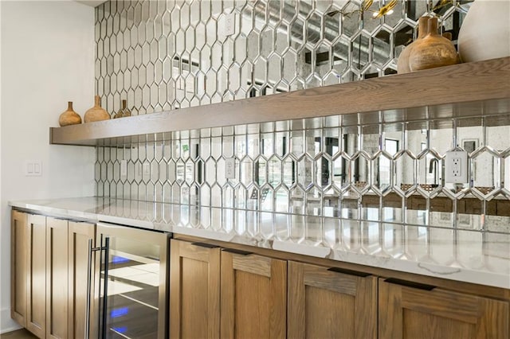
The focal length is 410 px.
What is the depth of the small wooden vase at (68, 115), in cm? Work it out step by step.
Opposite edges: (69, 101), (69, 125)
Physical size ~ 17.3 cm
Size in the image = 125 - 101 = 24 px
Depth = focal length * physical size / size in the image = 410 * 17.3 / 24 = 295.5 cm
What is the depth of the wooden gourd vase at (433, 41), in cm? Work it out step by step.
Opposite edges: (433, 16), (433, 68)
Physical size ~ 16.2 cm
Size in the image = 68 - 16 = 52 px
Depth = focal length * physical size / size in the image = 410 * 16.2 / 52 = 127.7 cm
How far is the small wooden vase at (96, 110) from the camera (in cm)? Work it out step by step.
Opposite edges: (96, 95), (96, 121)
Physical size ~ 18.7 cm
Size in the image = 121 - 95 = 26 px
Depth = focal length * physical size / size in the image = 410 * 18.7 / 26 = 294.9 cm
